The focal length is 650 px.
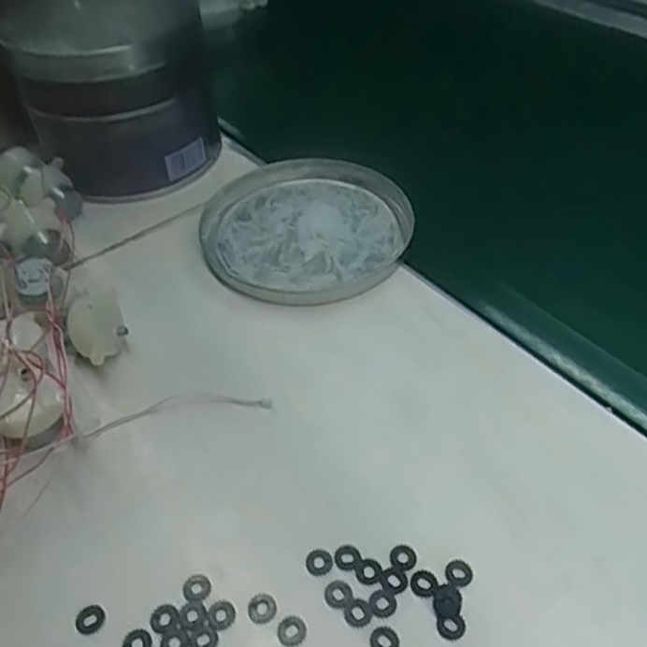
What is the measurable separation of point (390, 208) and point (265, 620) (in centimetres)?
27.2

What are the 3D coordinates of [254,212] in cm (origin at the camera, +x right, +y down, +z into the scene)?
(-4.5, -7.3, 42.7)

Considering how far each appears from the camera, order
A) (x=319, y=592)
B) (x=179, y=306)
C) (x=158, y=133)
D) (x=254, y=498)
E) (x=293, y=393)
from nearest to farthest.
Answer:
(x=319, y=592)
(x=254, y=498)
(x=293, y=393)
(x=179, y=306)
(x=158, y=133)

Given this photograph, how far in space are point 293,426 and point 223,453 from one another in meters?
0.034

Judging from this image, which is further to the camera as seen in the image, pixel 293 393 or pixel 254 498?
pixel 293 393

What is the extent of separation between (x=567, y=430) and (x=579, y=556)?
0.062 metres

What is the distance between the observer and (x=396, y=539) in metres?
0.266

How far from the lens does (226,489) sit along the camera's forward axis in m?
0.283

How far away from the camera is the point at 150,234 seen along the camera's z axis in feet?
1.359

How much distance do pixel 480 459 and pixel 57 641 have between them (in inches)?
7.43

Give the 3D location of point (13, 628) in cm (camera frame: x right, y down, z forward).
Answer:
(-11.8, 11.6, 24.7)

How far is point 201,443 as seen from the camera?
0.302 metres

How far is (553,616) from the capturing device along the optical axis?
0.805ft

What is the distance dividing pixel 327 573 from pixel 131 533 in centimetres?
8.4

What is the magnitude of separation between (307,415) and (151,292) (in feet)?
0.406

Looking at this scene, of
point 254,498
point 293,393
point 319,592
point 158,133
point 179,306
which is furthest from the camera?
point 158,133

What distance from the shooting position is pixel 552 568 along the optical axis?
0.259 m

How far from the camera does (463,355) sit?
33.8 centimetres

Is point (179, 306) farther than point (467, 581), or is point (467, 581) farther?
point (179, 306)

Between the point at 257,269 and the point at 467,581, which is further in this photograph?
the point at 257,269

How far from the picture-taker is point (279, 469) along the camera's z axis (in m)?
0.289

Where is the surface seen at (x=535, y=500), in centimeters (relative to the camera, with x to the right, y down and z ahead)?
(9.2, 7.7, 28.1)

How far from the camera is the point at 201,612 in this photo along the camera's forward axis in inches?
9.77
